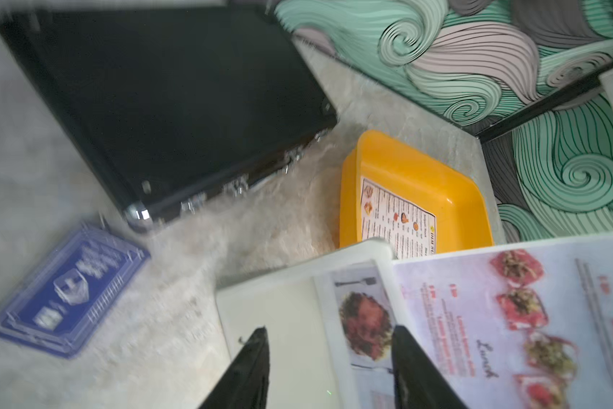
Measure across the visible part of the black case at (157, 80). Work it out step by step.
True size ~ 30.1 cm
Opposite edges: (69, 135), (270, 11)
Apparent size = sqrt((270 - 69)**2 + (135 - 11)**2) = 236 px
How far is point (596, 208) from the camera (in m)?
0.590
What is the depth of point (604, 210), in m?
0.579
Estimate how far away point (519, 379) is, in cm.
12.3
